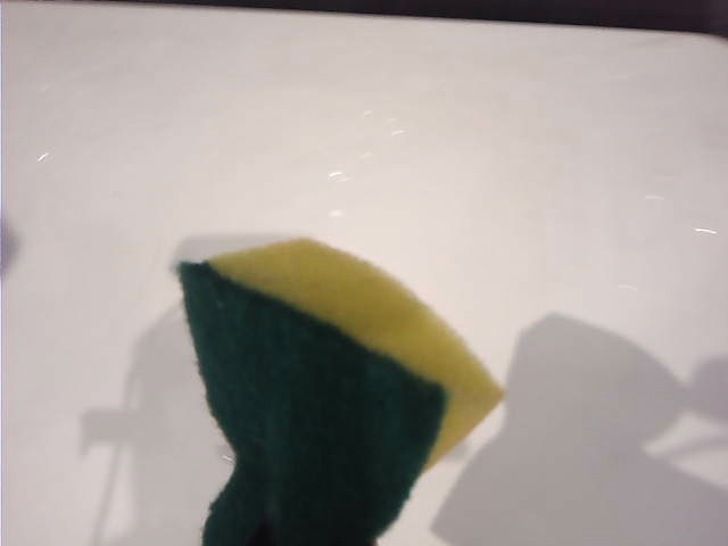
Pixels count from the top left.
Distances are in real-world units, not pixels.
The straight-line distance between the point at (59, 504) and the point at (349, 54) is 32 centimetres.
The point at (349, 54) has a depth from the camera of 37 centimetres.
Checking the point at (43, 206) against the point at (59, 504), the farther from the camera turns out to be the point at (43, 206).
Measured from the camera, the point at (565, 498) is 22 centimetres away.
